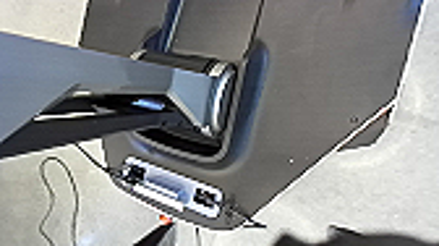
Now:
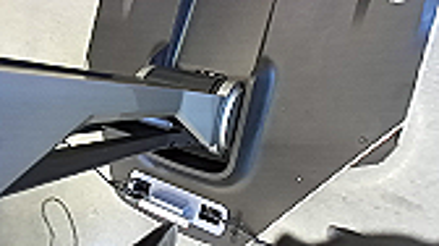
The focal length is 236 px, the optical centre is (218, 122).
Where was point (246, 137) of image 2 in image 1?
[239, 121]
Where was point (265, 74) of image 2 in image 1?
[257, 56]
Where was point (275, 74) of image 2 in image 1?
[267, 56]
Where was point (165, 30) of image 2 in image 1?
[158, 16]
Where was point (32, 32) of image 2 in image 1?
[24, 23]
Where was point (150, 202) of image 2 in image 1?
[144, 187]
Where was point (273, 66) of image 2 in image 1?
[265, 48]
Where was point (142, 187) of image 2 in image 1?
[137, 172]
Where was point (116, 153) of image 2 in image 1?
[107, 128]
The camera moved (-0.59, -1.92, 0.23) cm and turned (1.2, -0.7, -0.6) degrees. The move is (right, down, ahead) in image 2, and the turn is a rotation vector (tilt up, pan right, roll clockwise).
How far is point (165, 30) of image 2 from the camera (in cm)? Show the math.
In image 1: (158, 16)
Lens distortion: small
Without the rotation = (158, 16) rotated by (-1.2, 0.7, 0.6) degrees = (163, 22)
Disparity in y = 22 − 30 = -8 px, too small to triangulate
Depth by eye ≈ 48.0 cm
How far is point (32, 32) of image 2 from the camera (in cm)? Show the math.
In image 1: (24, 23)
Lens distortion: small
Without the rotation = (24, 23) rotated by (-1.2, 0.7, 0.6) degrees = (31, 28)
Disparity in y = 28 − 32 = -4 px, too small to triangulate
Depth by eye ≈ 105.3 cm
